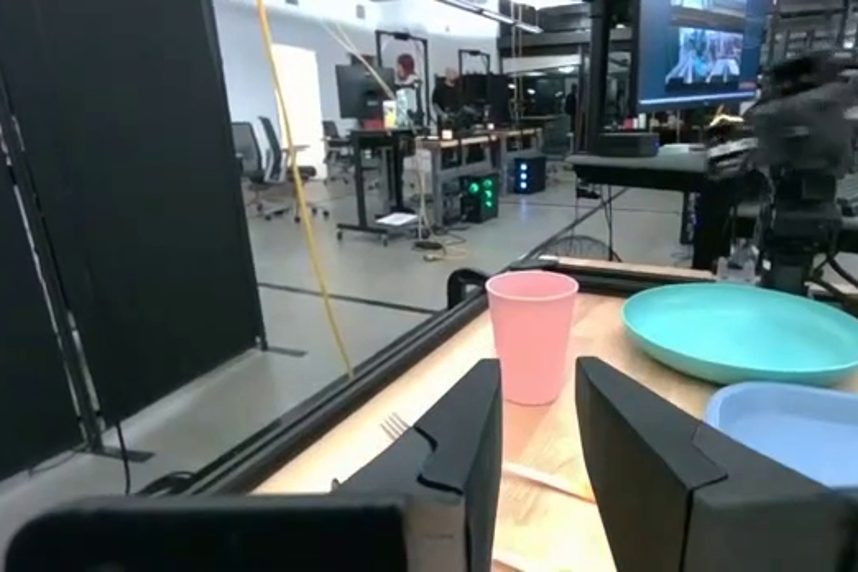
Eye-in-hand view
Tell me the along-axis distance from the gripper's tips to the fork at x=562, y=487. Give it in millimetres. 209 mm forward.
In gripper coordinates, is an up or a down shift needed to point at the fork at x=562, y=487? Down.
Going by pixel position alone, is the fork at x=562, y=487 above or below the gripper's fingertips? Below.
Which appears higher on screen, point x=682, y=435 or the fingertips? The fingertips.
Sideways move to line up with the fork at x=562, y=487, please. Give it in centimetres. 4.5 cm to the right.
